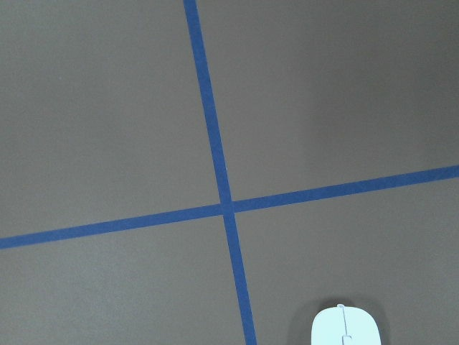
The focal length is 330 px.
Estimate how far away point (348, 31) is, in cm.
27.0
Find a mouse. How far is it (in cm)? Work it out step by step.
Pixel: (340, 325)
Endpoints: (313, 324), (376, 324)
Apparent size = 376 - 313 = 63 px
Actual size ≈ 5.3 cm
Distance = focal length × actual size / apparent size = 330 × 5.3 / 63 = 27.8 cm
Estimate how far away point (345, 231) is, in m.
0.293
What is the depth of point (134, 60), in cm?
28.1
